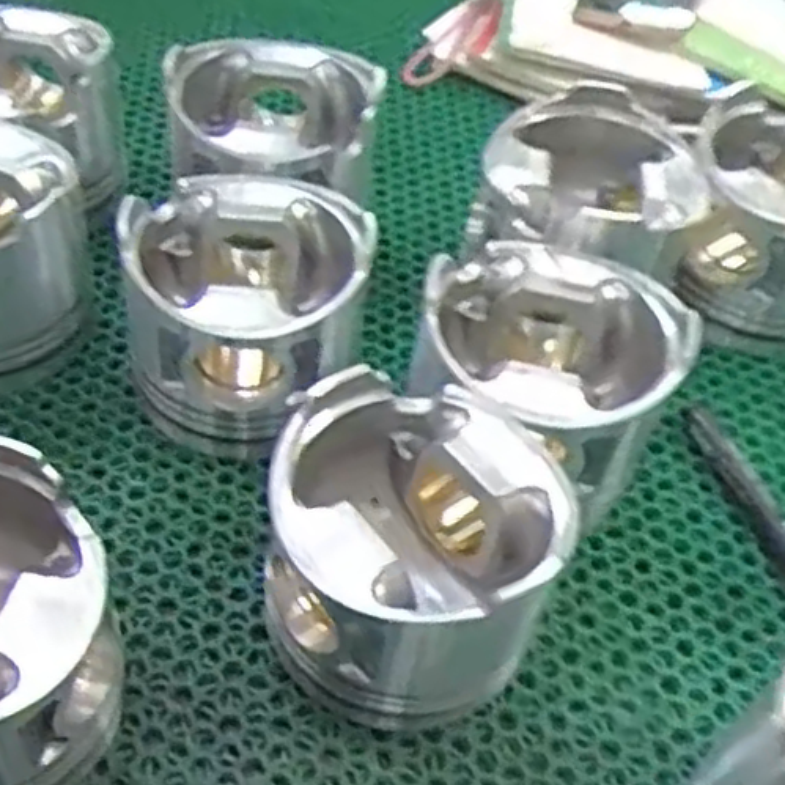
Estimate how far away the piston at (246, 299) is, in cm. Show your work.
Edge pixels: (246, 174), (246, 457)
Real size ≈ 13.8 cm
Size in the image = 457 - 174 = 283 px
Focal length ≈ 1010 px
Depth = focal length · real size / size in the image = 1010 · 13.8 / 283 = 49.3 cm
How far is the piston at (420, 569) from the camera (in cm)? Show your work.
Edge pixels: (383, 372), (385, 731)
Real size ≈ 14.5 cm
Size in the image = √((385 - 383)² + (731 - 372)²) = 359 px
Depth = focal length · real size / size in the image = 1010 · 14.5 / 359 = 40.8 cm
